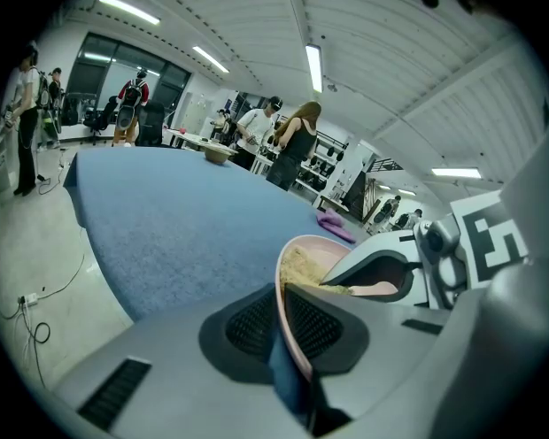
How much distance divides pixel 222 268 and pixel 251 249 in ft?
0.17

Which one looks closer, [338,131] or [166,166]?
[166,166]

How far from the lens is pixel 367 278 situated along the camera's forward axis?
11.6cm

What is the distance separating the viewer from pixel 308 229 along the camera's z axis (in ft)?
1.08

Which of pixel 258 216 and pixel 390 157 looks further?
pixel 390 157

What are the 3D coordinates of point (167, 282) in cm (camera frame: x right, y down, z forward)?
(-8.9, 5.3, 8.9)

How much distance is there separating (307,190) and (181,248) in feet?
12.28

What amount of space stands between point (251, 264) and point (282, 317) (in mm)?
75

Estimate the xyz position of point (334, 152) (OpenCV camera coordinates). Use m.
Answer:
(1.436, -1.612, 2.849)

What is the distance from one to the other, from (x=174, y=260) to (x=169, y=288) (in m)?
0.03

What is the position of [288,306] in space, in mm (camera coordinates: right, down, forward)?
(11, 70, 97)

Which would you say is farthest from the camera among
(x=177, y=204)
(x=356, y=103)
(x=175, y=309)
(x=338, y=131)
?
(x=338, y=131)

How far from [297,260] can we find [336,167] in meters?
3.42

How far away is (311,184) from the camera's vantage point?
3.28m

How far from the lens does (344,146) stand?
122.56 inches

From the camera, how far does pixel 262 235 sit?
0.709 feet

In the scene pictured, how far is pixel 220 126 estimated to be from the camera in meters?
3.69

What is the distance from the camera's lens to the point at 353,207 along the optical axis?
13.193 feet

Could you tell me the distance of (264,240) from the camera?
0.682 ft

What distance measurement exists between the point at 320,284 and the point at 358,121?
4.11m

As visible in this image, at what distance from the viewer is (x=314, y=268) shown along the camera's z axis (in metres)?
0.14

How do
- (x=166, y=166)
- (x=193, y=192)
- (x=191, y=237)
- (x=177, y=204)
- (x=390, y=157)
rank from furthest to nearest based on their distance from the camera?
(x=390, y=157)
(x=166, y=166)
(x=193, y=192)
(x=177, y=204)
(x=191, y=237)

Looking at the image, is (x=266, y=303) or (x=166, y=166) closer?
(x=266, y=303)
